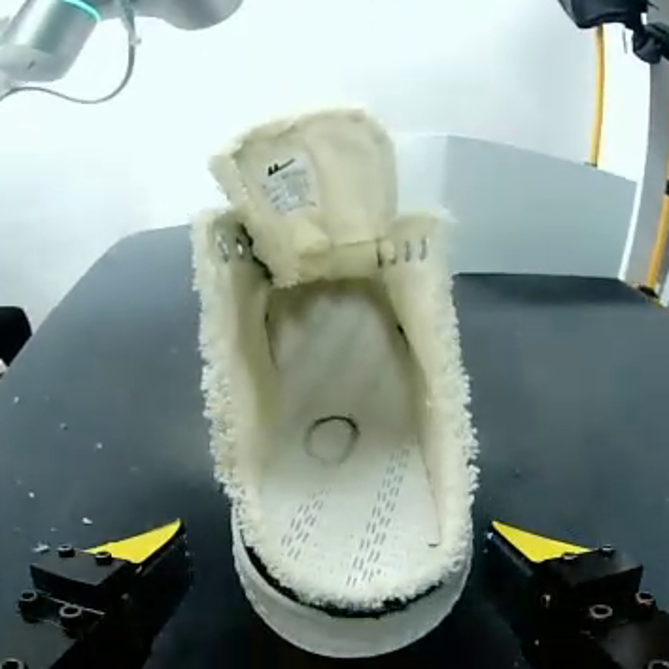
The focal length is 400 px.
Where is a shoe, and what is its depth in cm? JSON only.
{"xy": [344, 511], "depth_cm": 13.3}
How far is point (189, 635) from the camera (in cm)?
10.3
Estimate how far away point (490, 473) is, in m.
0.163
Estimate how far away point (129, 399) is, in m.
0.203
